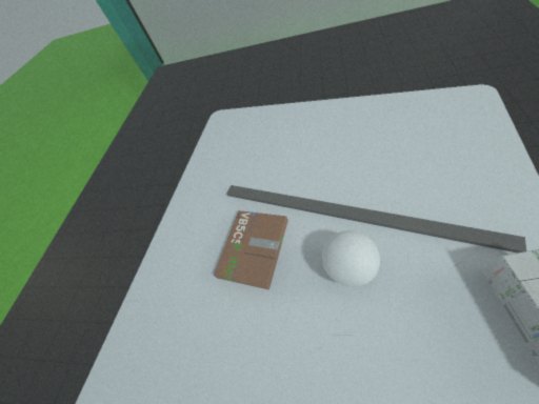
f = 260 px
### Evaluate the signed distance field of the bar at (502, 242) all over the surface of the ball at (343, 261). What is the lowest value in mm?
28

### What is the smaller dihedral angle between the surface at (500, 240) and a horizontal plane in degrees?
1

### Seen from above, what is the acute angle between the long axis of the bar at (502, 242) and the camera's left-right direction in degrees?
22

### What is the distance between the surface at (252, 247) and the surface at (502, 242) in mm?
199

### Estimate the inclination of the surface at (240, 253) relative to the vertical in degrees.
90

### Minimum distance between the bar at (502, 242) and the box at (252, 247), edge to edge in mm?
15

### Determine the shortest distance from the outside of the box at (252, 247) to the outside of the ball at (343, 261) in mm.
43

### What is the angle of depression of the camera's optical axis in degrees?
52

